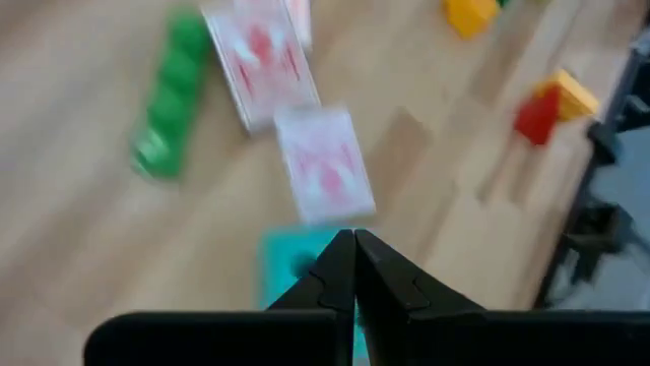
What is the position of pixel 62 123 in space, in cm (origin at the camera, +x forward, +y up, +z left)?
(24.1, 4.6, 19.6)

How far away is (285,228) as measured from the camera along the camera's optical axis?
279mm

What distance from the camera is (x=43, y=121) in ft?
0.780

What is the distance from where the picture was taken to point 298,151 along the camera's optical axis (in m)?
0.274

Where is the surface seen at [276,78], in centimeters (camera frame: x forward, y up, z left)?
(26.9, 8.8, 4.1)

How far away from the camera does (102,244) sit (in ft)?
0.775

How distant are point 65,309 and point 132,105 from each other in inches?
6.09

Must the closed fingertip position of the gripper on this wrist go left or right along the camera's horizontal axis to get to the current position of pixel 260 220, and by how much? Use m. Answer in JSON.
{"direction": "left", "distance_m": 0.065}

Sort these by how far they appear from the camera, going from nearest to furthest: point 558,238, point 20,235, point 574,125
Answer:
point 20,235, point 558,238, point 574,125

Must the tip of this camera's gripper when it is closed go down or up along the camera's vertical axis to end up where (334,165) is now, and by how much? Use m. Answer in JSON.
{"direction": "up", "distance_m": 0.037}

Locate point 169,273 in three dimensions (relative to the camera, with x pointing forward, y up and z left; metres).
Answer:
(0.246, -0.066, 0.119)

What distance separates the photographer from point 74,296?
22.6 centimetres

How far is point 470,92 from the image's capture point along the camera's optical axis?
0.367 m

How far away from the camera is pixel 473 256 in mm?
330

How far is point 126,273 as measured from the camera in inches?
9.36

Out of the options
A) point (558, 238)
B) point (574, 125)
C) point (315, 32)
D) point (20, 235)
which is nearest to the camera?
point (20, 235)

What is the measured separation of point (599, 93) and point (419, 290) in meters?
0.527

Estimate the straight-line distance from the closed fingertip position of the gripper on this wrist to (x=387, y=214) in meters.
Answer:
0.206

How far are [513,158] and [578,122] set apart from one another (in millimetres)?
126

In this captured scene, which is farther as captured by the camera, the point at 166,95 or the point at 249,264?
the point at 249,264

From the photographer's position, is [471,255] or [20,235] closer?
[20,235]

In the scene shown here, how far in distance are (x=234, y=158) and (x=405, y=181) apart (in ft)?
0.533

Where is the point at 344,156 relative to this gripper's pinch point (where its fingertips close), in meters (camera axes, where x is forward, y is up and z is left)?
(0.176, 0.045, -0.005)

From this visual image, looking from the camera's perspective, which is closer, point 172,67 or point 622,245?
point 172,67

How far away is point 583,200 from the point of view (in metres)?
0.389

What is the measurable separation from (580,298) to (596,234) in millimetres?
67

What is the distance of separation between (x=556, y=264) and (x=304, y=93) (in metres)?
0.329
